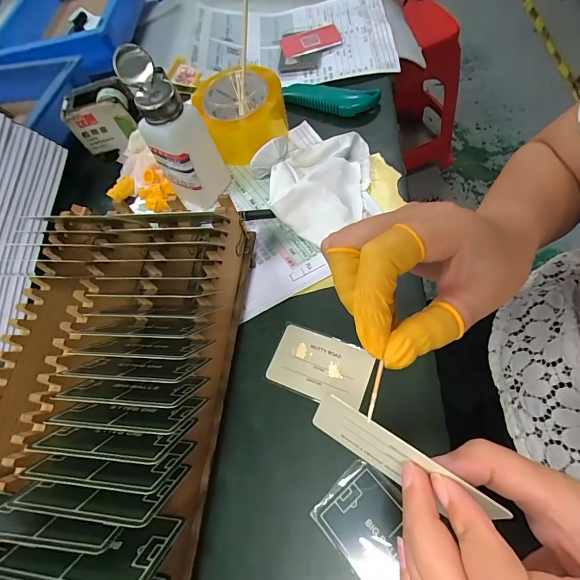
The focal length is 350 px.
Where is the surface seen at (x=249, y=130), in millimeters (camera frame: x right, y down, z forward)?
(-47, -181, 398)

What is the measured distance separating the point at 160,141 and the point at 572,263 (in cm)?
46.6

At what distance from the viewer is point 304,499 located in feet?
0.858

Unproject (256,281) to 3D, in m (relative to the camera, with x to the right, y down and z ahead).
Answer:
(-0.034, -0.009, 0.355)

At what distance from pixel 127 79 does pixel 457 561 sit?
40.3cm

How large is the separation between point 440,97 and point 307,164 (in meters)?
1.385

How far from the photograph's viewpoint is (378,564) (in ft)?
0.776

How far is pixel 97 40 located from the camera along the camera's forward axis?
0.489 m

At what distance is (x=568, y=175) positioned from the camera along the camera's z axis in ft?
0.951

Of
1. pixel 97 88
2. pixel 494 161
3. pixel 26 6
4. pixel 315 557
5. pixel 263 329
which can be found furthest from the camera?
pixel 494 161

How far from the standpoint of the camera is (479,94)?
1.447 m

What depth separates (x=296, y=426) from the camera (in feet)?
0.939

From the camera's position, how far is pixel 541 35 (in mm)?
1559

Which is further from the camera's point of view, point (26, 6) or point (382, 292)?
point (26, 6)

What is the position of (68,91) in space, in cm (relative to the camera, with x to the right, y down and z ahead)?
(-27.8, -25.0, 43.9)

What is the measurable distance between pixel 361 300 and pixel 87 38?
57.0 centimetres

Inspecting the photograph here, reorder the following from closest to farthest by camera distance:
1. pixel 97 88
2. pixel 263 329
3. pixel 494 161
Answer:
pixel 263 329
pixel 97 88
pixel 494 161

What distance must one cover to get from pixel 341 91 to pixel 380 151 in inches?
4.15

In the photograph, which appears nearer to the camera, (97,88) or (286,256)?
(286,256)

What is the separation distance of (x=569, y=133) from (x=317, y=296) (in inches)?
10.17

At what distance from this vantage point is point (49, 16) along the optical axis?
2.292 ft

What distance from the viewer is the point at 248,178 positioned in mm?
421

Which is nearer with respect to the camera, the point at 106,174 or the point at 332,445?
the point at 332,445
